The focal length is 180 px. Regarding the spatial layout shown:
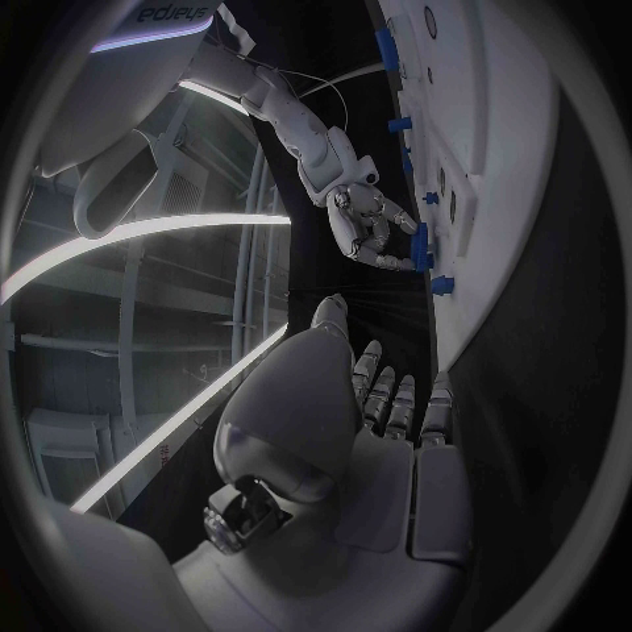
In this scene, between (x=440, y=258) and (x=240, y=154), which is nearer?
(x=440, y=258)

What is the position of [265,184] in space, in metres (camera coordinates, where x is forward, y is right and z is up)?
(2.338, -0.819, 1.589)

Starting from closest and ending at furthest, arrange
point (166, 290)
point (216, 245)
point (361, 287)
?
point (361, 287), point (166, 290), point (216, 245)

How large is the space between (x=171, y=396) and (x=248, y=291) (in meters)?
1.46

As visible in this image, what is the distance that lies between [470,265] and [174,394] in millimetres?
2585

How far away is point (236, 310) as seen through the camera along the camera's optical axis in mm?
2037

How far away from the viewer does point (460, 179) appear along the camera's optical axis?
0.254 ft

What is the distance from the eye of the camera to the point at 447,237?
0.454 feet

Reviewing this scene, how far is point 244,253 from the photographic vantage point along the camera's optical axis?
83.94 inches

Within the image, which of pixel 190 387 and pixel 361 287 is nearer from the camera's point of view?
pixel 361 287

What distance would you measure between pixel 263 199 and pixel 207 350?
1.88m

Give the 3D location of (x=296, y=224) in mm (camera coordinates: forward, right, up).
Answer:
(1459, -199, 642)

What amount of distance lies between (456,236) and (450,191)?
0.03m

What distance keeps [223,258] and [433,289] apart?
2.51 m

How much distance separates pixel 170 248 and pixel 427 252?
234.5 centimetres

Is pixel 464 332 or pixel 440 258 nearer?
pixel 464 332

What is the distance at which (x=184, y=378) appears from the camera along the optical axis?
1.80 meters

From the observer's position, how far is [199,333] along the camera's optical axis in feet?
6.16

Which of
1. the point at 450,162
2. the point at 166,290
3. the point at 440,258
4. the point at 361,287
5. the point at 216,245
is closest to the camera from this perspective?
the point at 450,162

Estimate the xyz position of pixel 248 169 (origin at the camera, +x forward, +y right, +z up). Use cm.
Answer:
(252.9, -122.7, 203.1)

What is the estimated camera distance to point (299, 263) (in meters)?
1.43

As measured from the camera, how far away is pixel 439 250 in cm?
17.5

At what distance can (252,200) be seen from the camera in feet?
7.33
